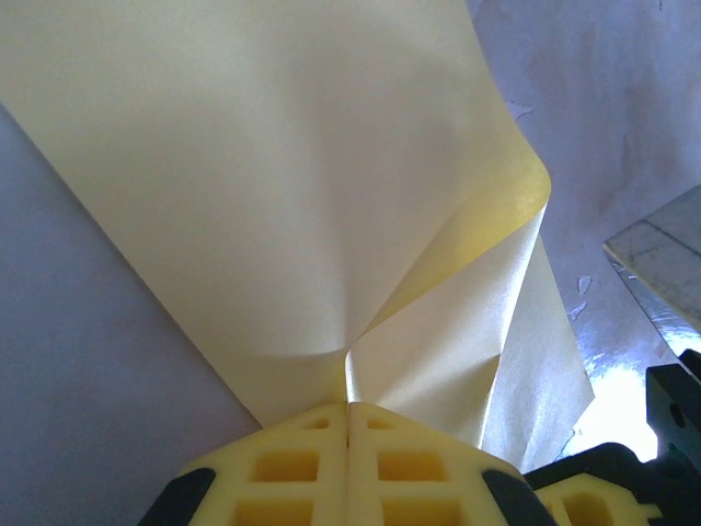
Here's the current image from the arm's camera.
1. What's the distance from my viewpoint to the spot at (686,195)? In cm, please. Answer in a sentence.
The distance between the lens and the spot at (686,195) is 20.4 centimeters.
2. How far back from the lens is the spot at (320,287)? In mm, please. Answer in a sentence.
The camera sees the spot at (320,287) at a depth of 89 millimeters.
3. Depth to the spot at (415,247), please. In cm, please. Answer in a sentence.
The depth of the spot at (415,247) is 10.3 centimeters.
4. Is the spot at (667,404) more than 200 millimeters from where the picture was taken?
no
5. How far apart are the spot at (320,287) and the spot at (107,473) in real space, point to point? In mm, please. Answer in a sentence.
The segment joining the spot at (320,287) and the spot at (107,473) has a length of 48 millimeters.
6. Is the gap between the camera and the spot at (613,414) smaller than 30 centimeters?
yes
